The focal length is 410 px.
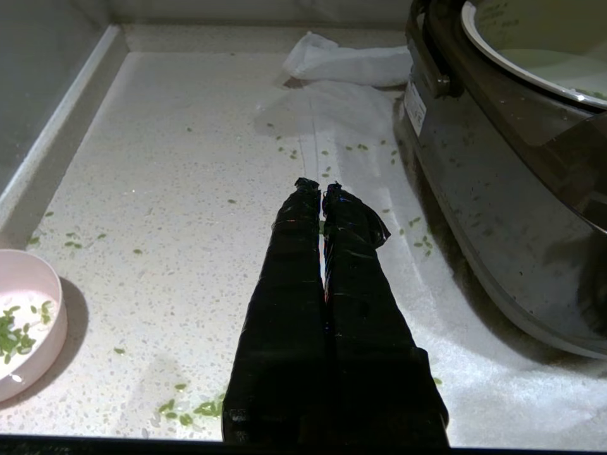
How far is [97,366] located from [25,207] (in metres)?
0.174

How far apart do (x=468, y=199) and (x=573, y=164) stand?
0.316ft

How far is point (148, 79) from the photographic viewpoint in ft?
1.877

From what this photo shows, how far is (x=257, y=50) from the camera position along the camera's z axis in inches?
24.91

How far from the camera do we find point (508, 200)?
0.272 meters

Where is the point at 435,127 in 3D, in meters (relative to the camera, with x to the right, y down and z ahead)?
(0.114, -0.085, 0.358)

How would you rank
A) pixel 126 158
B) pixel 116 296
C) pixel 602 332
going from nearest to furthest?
pixel 602 332
pixel 116 296
pixel 126 158

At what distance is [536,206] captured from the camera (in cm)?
24.8

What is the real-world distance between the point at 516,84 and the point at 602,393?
0.763 feet

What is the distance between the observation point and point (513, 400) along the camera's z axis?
0.301m

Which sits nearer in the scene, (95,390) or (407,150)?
(95,390)

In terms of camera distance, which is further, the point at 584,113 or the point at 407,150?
the point at 407,150

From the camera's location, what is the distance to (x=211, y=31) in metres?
0.620

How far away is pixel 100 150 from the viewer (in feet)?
1.522

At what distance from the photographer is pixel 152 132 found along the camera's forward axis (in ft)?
1.616

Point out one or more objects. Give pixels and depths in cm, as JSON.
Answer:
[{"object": "bench", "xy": [176, 190], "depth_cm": 42.9}]

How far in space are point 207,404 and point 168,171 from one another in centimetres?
26.0

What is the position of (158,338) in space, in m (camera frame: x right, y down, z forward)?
(-0.114, 0.089, 0.319)
